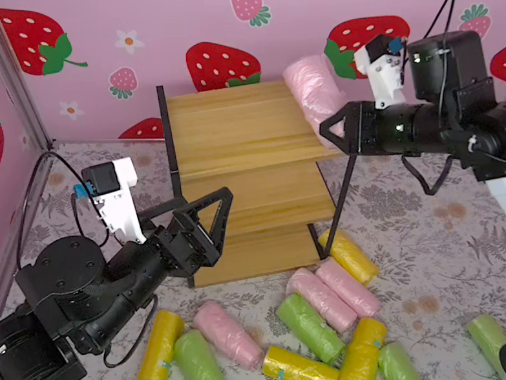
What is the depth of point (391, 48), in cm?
57.7
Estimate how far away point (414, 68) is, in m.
0.493
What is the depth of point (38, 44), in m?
1.050
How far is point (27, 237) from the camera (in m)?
1.063
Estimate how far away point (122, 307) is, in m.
0.463
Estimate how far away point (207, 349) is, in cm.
87.3
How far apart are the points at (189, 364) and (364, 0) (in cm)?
79.3
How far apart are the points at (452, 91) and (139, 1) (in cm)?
70.5
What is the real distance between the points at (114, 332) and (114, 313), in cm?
1.9
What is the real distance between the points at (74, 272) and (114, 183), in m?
0.120
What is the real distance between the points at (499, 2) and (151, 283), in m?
0.944
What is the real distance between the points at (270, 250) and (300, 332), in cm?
19.1
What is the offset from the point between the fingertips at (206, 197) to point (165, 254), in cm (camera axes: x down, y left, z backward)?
5.6, 3.5, 8.3
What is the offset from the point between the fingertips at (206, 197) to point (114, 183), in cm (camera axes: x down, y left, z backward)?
-1.7, 8.8, 8.2
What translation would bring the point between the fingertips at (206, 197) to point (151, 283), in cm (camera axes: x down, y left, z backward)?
8.6, 5.0, 8.1
